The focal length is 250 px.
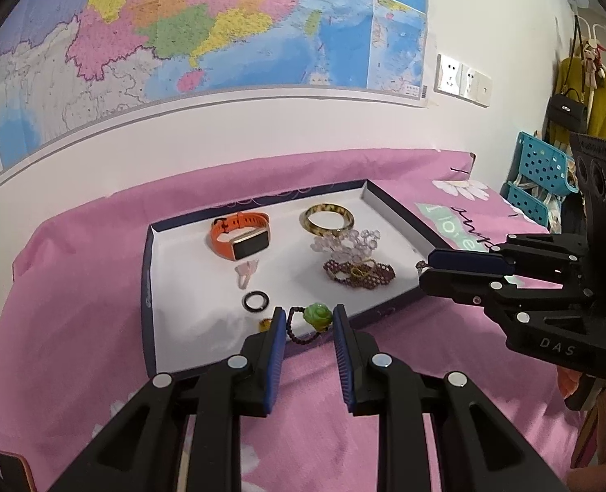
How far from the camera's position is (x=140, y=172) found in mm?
299

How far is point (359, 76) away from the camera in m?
0.339

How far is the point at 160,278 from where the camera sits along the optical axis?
22.8 cm

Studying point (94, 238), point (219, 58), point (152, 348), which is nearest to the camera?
point (152, 348)

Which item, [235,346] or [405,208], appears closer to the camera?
[235,346]

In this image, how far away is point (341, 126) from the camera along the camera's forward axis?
1.275 feet

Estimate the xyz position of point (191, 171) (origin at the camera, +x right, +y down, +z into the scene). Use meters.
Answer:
(-0.162, -0.109, 0.331)

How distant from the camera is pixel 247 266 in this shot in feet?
0.802

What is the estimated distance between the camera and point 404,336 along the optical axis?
19.3 centimetres

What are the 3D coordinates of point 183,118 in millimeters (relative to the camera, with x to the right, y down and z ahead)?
(-163, -174, 285)

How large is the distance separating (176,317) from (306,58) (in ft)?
1.210

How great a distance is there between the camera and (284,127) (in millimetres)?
354

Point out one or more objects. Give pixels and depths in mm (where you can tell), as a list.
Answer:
- smooth black ring (256,301)
- woven maroon beaded bracelet (359,271)
- carved green rose bead (317,315): 123 mm
- small pale pink clip (247,271): 240 mm
- shallow navy cardboard tray (147,271): 207 mm
- glossy mottled yellow-brown bangle (329,219)

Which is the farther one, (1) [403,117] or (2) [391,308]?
(1) [403,117]

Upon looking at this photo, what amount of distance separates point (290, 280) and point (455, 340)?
0.550 ft

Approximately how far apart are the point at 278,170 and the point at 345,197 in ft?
0.359

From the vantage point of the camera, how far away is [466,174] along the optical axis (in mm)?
547

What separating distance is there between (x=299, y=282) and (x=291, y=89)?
0.909 feet
